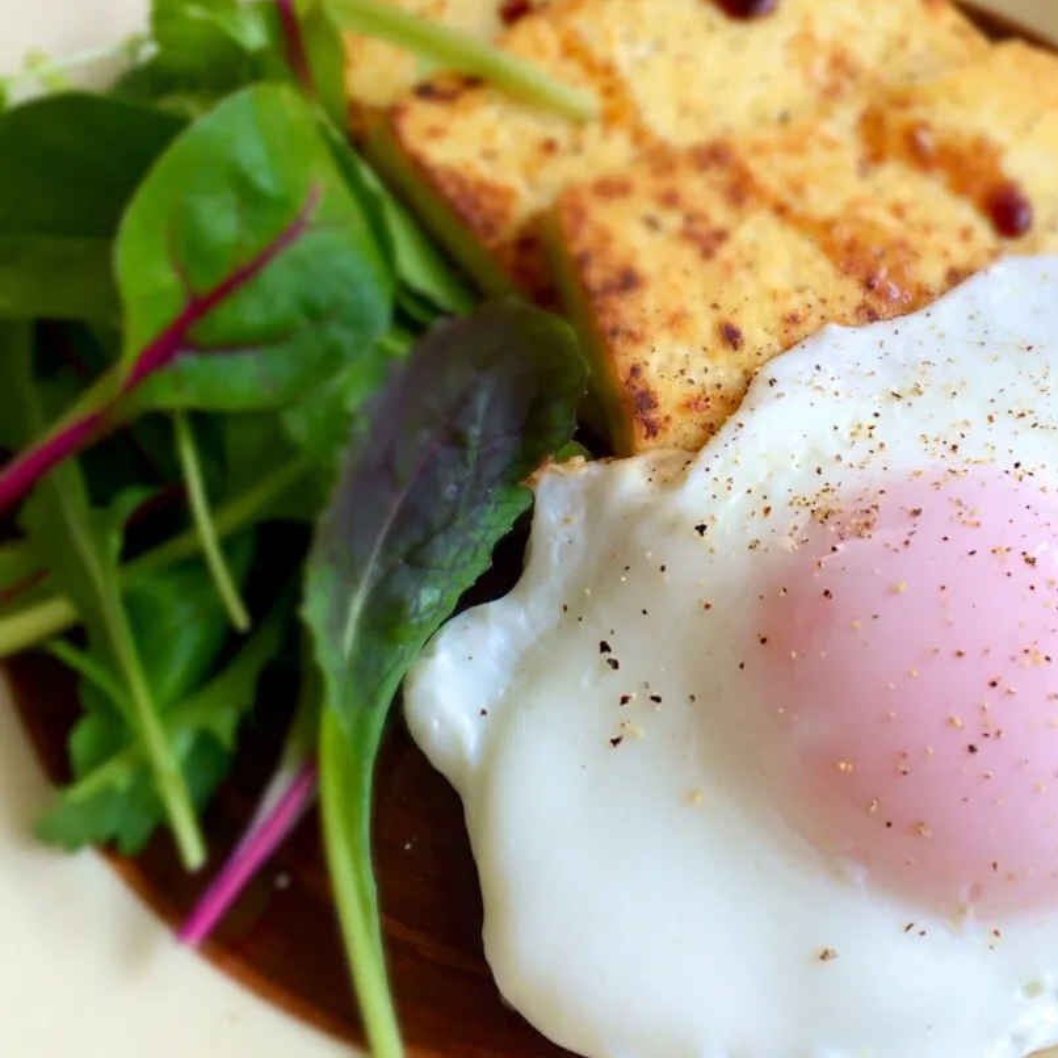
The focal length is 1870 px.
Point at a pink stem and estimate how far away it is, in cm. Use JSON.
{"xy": [251, 855], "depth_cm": 17.1}
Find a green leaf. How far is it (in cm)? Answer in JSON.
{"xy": [419, 555], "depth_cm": 16.9}
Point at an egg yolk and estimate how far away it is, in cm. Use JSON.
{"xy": [973, 696], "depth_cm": 16.4}
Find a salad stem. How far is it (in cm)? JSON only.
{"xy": [454, 53], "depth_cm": 19.1}
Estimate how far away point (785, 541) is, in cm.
17.3
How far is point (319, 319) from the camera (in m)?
0.164
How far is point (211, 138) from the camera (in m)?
0.159
